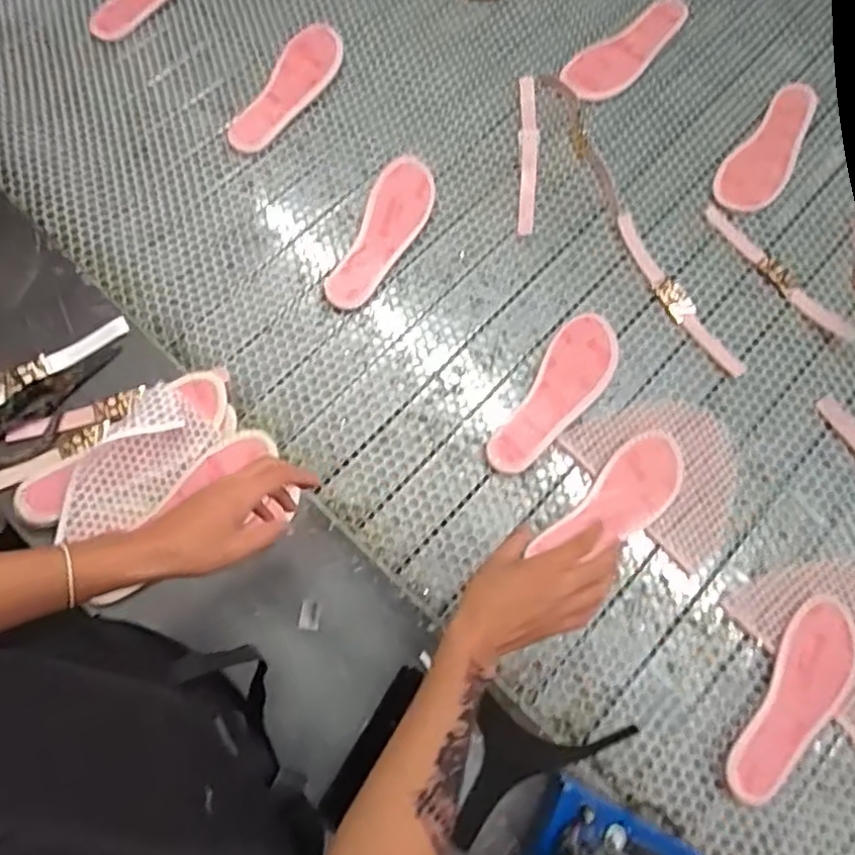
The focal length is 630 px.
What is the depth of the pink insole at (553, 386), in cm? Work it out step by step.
Edges: (604, 318), (505, 474)
Actual size ~ 22.3 cm
Size in the image = sqrt((604 - 505)**2 + (474 - 318)**2) = 185 px
Depth = focal length * actual size / size in the image = 630 * 22.3 / 185 = 75.9 cm
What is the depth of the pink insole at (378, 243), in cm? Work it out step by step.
Edges: (420, 160), (342, 311)
Actual size ~ 22.2 cm
Size in the image = sqrt((420 - 342)**2 + (311 - 160)**2) = 170 px
Depth = focal length * actual size / size in the image = 630 * 22.2 / 170 = 82.3 cm
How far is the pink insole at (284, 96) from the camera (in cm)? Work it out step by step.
Edges: (333, 28), (242, 153)
Actual size ~ 21.8 cm
Size in the image = sqrt((333 - 242)**2 + (153 - 28)**2) = 155 px
Depth = focal length * actual size / size in the image = 630 * 21.8 / 155 = 88.6 cm
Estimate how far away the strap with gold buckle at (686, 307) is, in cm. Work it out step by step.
Edges: (615, 216), (736, 377)
Actual size ~ 26.0 cm
Size in the image = sqrt((736 - 615)**2 + (377 - 216)**2) = 201 px
Depth = focal length * actual size / size in the image = 630 * 26.0 / 201 = 81.5 cm
